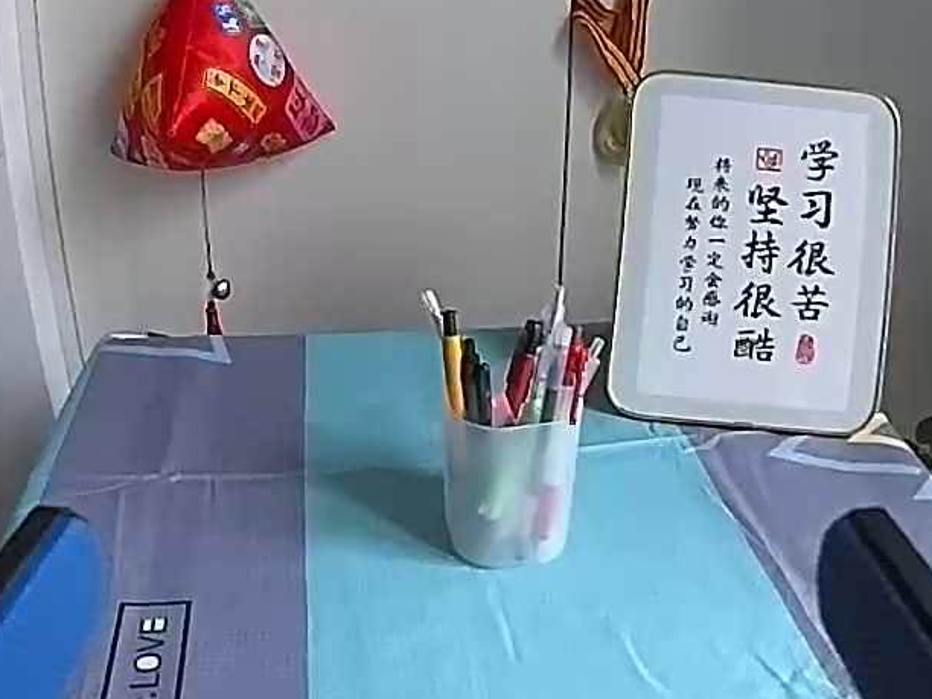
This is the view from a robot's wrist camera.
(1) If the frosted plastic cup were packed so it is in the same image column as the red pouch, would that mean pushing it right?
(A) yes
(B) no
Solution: B
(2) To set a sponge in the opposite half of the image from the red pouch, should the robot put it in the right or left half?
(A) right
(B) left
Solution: A
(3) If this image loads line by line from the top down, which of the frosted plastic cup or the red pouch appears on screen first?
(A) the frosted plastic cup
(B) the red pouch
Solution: B
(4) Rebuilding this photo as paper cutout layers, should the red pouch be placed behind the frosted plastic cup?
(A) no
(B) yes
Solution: B
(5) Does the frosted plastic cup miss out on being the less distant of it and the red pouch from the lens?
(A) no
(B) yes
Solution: A
